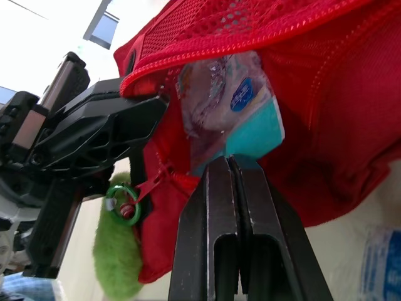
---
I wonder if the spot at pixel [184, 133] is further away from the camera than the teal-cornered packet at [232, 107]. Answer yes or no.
Yes.

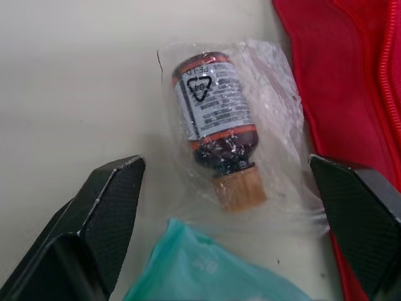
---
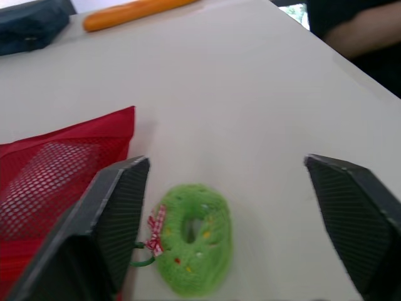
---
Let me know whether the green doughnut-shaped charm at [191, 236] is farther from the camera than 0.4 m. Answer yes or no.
No.

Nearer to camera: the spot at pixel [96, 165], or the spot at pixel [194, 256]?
The spot at pixel [194, 256].

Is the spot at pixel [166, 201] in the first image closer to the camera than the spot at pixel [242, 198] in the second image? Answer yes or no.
No.

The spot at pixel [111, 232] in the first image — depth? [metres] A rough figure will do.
0.14 m.

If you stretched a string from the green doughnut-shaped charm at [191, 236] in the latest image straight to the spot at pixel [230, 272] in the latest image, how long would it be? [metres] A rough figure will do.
0.03 m.

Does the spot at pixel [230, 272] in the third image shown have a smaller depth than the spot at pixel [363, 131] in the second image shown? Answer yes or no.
No.

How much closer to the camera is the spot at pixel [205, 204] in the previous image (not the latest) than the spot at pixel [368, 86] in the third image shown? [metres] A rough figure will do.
0.16 m.

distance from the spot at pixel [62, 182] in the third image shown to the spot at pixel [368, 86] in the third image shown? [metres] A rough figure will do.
0.32 m.

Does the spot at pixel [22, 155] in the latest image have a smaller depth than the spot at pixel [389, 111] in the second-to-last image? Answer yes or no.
No.

